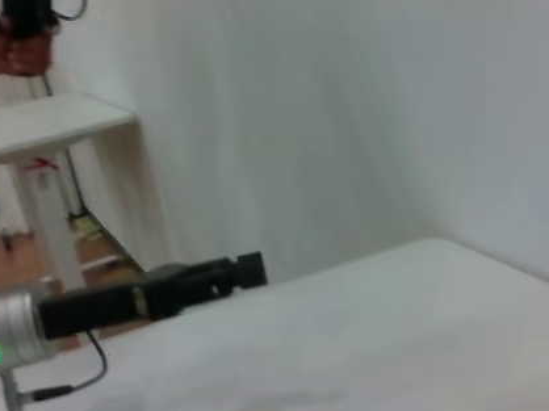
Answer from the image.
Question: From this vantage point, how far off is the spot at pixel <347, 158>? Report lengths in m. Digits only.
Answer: 1.057

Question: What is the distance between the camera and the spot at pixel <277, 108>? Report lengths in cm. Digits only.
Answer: 121.4

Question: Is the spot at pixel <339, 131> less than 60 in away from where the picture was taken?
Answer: Yes

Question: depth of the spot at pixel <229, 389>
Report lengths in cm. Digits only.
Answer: 67.1

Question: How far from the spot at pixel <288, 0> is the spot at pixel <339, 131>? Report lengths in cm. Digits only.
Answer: 19.5

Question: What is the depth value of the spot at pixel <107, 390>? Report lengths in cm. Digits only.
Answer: 70.3

